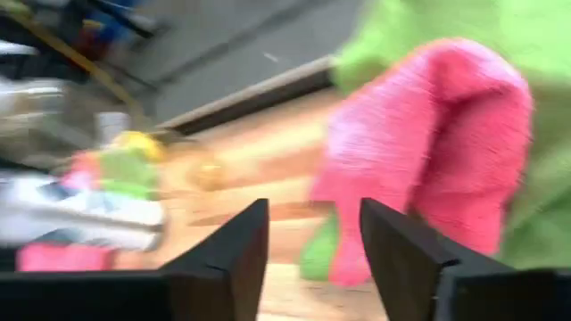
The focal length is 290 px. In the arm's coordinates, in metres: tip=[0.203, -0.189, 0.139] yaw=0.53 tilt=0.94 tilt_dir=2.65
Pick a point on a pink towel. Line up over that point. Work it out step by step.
Pink towel: at (426, 144)
Spot straight below the gripper: (420, 248)
Gap right in the picture ≈ 0.030 m
Gap up in the picture ≈ 0.053 m
Picture right, in the arm's axes = (cos(yaw), sin(yaw)) = (cos(0.53), sin(0.53)) = (0.863, 0.506)
Picture up, in the arm's axes = (-sin(yaw), cos(yaw)) = (-0.506, 0.863)
Move = gap right · picture right + gap up · picture up = 0.030 · (0.863, 0.506) + 0.053 · (-0.506, 0.863) = (-0.001, 0.061) m
Goal = tip + move = (0.203, -0.189) + (-0.001, 0.061) = (0.202, -0.128) m
Distance to move = √((-0.001)² + 0.061²) = 0.061 m
Lined up already (within 0.02 m)? 0.061 ≥ 0.02, so no
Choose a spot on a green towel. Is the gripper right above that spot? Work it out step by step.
Green towel: at (520, 27)
Spot straight below the gripper: (420, 248)
Gap right in the picture ≈ 0.096 m
Gap up in the picture ≈ 0.129 m
Picture right, in the arm's axes = (cos(yaw), sin(yaw)) = (cos(0.53), sin(0.53)) = (0.863, 0.506)
Picture up, in the arm's axes = (-sin(yaw), cos(yaw)) = (-0.506, 0.863)
Move = gap right · picture right + gap up · picture up = 0.096 · (0.863, 0.506) + 0.129 · (-0.506, 0.863) = (0.018, 0.160) m
Goal = tip + move = (0.203, -0.189) + (0.018, 0.160) = (0.221, -0.029) m
Distance to move = √(0.018² + 0.160²) = 0.161 m
Lined up (within 0.02 m)? 0.161 ≥ 0.02, so no
